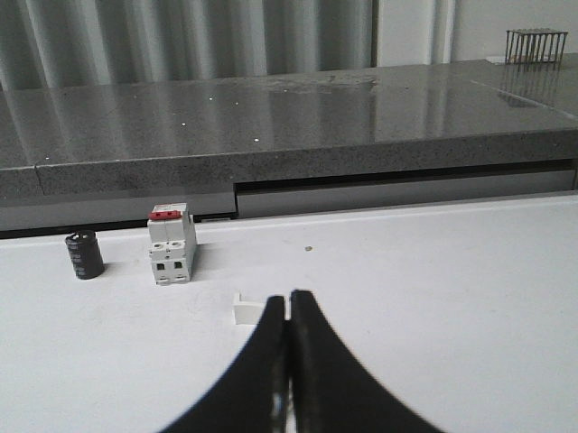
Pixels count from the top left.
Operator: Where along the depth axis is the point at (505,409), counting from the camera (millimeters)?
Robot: Its depth is about 312 millimeters.
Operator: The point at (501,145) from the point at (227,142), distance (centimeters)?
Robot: Somewhere around 35.0 centimeters.
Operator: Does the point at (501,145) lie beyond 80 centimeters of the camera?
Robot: No
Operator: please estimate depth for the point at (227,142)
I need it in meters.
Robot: That's 0.592 meters.
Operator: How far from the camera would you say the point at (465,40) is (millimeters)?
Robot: The point at (465,40) sits about 1073 millimeters away.
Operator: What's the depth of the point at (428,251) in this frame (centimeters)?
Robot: I'd say 50.0 centimeters.
